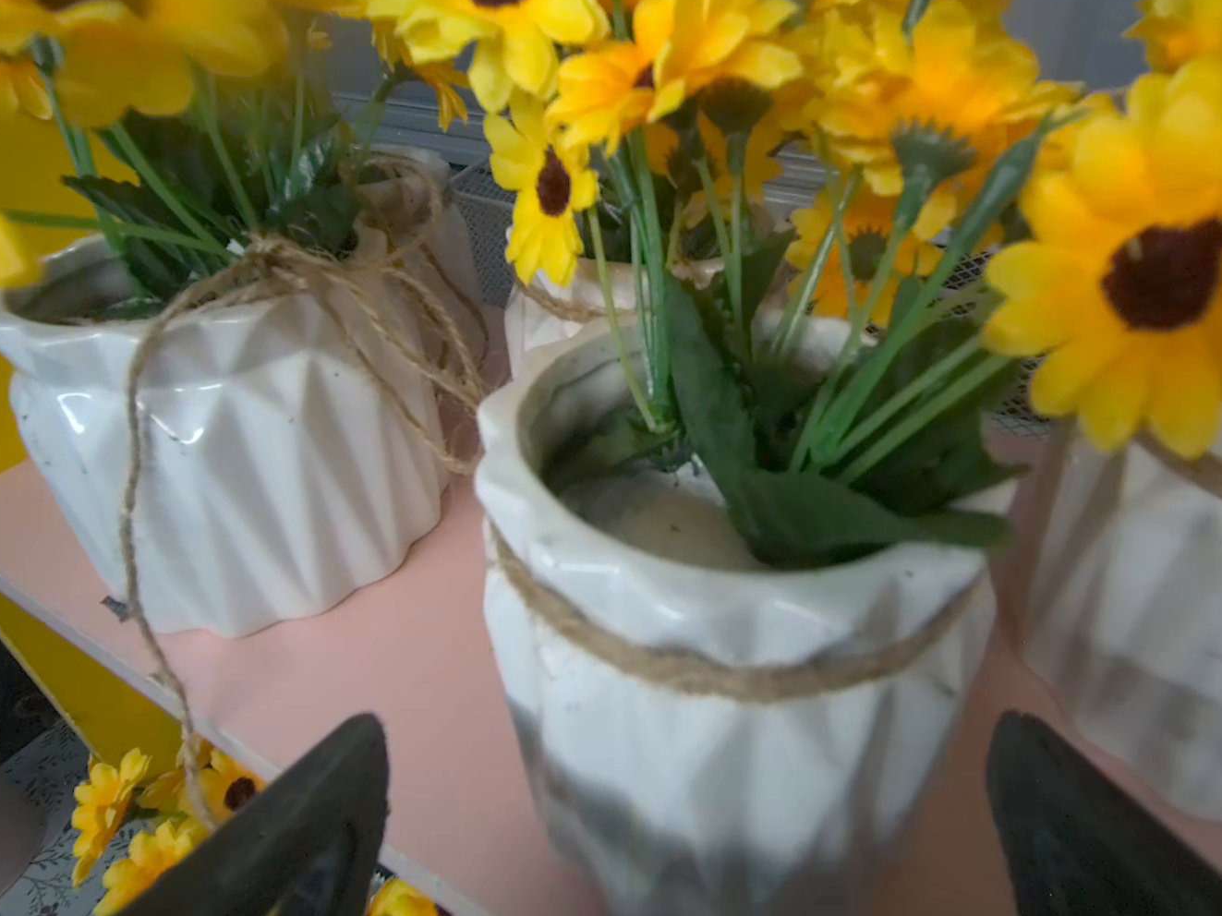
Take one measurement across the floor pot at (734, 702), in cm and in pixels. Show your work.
Actual size ~ 7.7 cm
Edges: (487, 551), (913, 806)
Size in the image = sqrt((913 - 487)**2 + (806 - 551)**2) = 496 px
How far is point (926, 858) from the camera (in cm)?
12.6
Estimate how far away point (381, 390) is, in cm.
16.0
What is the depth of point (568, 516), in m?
0.083
